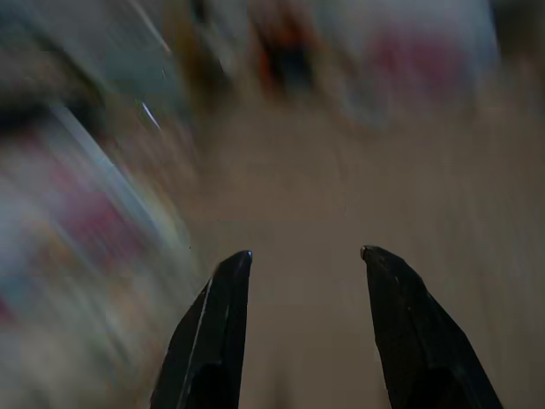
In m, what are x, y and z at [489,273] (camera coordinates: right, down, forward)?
(0.107, 0.034, 0.170)

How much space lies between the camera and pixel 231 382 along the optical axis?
73mm

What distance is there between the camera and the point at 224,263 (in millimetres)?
92

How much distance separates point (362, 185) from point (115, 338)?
0.571ft

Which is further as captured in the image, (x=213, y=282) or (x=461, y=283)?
(x=461, y=283)

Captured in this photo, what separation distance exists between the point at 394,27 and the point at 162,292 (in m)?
0.333

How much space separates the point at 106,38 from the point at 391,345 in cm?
20.9

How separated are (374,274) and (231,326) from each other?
0.043 meters

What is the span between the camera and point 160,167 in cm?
24.7

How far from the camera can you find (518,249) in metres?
0.182

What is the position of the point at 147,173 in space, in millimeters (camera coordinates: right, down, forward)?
(-87, -22, 242)

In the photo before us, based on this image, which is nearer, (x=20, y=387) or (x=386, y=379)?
(x=386, y=379)

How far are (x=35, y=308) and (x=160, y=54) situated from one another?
0.161 metres

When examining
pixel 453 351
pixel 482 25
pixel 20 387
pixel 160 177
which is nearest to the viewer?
pixel 453 351

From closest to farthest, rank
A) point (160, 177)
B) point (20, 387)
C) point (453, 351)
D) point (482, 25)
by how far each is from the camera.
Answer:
point (453, 351)
point (20, 387)
point (160, 177)
point (482, 25)

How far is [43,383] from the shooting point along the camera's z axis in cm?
12.4

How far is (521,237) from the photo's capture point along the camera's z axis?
7.49 inches

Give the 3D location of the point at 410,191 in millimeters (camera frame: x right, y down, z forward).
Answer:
(92, -8, 233)

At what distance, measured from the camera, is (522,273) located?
0.168 m

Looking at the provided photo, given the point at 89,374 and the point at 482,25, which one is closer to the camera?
the point at 89,374

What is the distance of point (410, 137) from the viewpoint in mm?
302

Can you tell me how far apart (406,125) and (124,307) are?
0.280 m

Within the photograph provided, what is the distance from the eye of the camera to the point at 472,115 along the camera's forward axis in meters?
0.339
